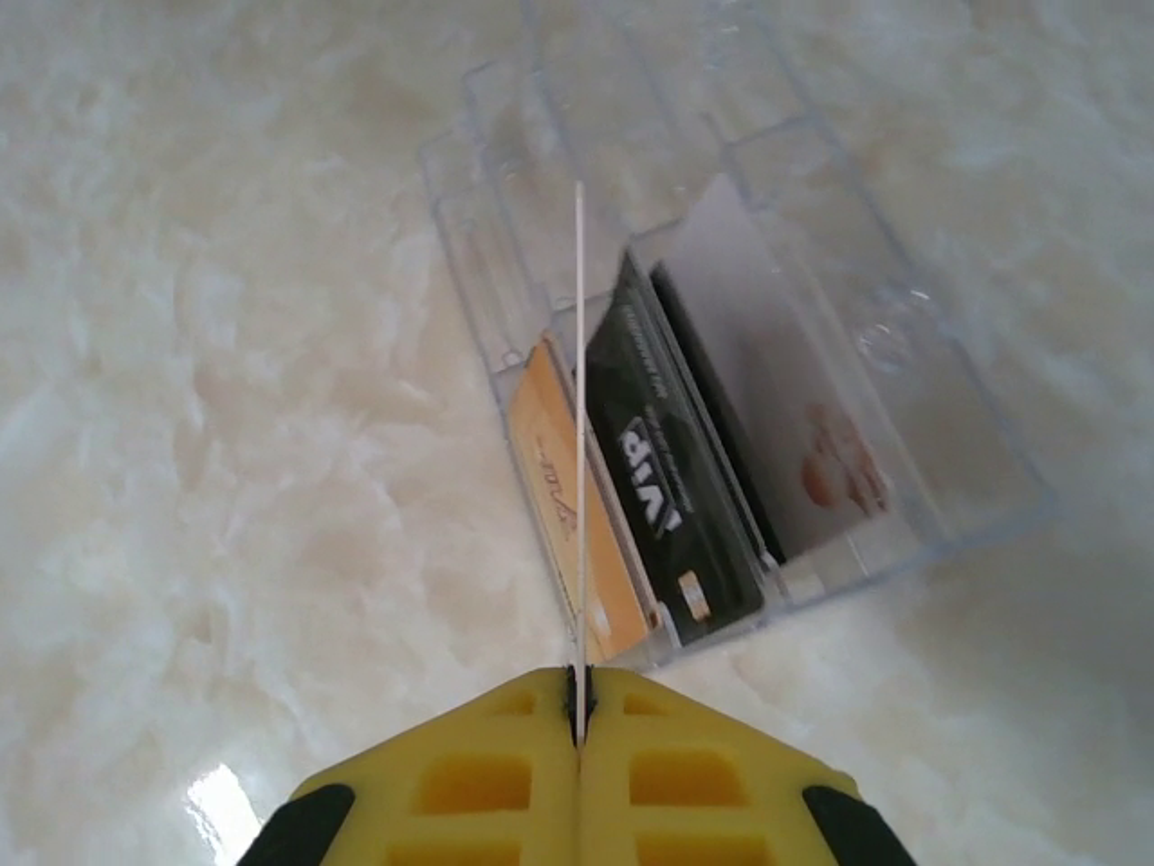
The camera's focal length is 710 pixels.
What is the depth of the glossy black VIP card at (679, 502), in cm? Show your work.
Physical size ≈ 8.7 cm
Endpoints: (604, 319), (729, 624)
Size in pixels = √((729 − 604)² + (624 − 319)²) = 330 px
Distance = focal length × physical size / size in pixels = 710 × 8.7 / 330 = 18.7 cm
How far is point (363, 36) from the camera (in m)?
0.323
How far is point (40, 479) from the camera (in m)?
0.268
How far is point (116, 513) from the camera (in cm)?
25.9
